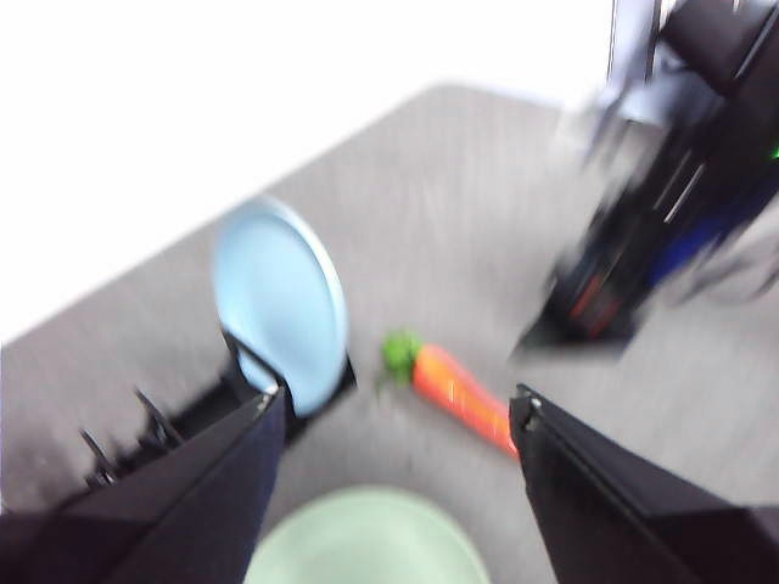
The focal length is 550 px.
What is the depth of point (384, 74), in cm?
101.8
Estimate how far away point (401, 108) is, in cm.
100.2
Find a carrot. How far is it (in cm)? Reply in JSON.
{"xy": [463, 392], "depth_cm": 52.1}
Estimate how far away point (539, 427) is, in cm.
11.3
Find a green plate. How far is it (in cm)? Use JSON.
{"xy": [366, 540], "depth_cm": 46.2}
